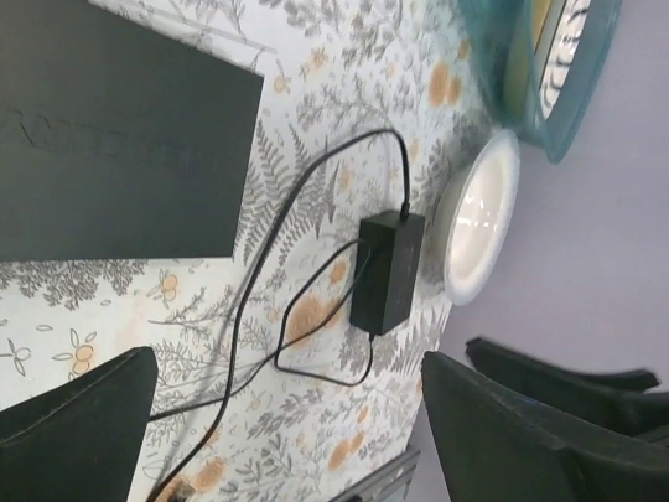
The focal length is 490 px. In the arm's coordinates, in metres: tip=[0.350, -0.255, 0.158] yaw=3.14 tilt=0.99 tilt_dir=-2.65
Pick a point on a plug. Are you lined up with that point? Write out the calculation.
Plug: at (171, 500)
Where the gripper would land if it went straight down: (53, 261)
Offset right in the image ≈ 0.043 m
Offset up in the image ≈ -0.197 m
Image right, in the arm's axes = (cos(yaw), sin(yaw)) = (cos(3.14), sin(3.14)) = (-1.000, 0.002)
Image up, in the arm's axes = (-sin(yaw), cos(yaw)) = (-0.002, -1.000)
Move = offset right × image right + offset up × image up = 0.043 × (-1.000, 0.002) + (-0.197) × (-0.002, -1.000) = (-0.043, 0.197) m
Target = tip + move = (0.350, -0.255) + (-0.043, 0.197) = (0.307, -0.058) m
Length of the move = √((-0.043)² + 0.197²) = 0.202 m
Lined up (within 0.02 m)? 0.202 ≥ 0.02, so no
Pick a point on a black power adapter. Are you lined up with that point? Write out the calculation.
Black power adapter: at (388, 272)
Where the gripper would land if it went straight down: (53, 261)
Offset right in the image ≈ 0.265 m
Offset up in the image ≈ -0.085 m
Image right, in the arm's axes = (cos(yaw), sin(yaw)) = (cos(3.14), sin(3.14)) = (-1.000, 0.002)
Image up, in the arm's axes = (-sin(yaw), cos(yaw)) = (-0.002, -1.000)
Move = offset right × image right + offset up × image up = 0.265 × (-1.000, 0.002) + (-0.085) × (-0.002, -1.000) = (-0.265, 0.086) m
Target = tip + move = (0.350, -0.255) + (-0.265, 0.086) = (0.085, -0.169) m
Length of the move = √((-0.265)² + 0.086²) = 0.279 m
Lined up (within 0.02 m)? 0.279 ≥ 0.02, so no
